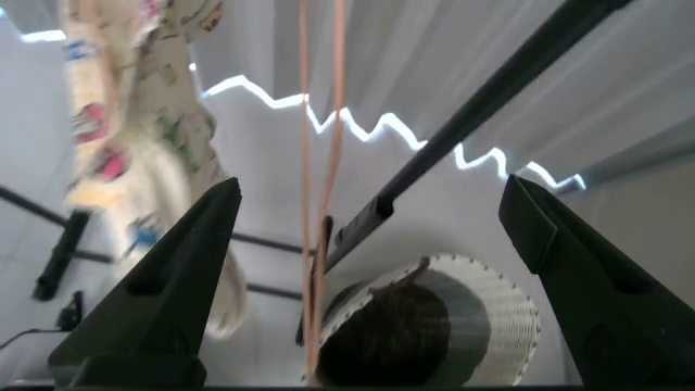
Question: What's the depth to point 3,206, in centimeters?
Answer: Roughly 97 cm

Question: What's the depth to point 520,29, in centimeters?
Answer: Roughly 84 cm

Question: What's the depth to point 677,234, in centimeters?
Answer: Roughly 101 cm

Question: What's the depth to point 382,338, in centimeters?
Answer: Roughly 107 cm

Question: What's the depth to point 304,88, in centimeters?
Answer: Roughly 118 cm

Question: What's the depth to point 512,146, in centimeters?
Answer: Roughly 128 cm

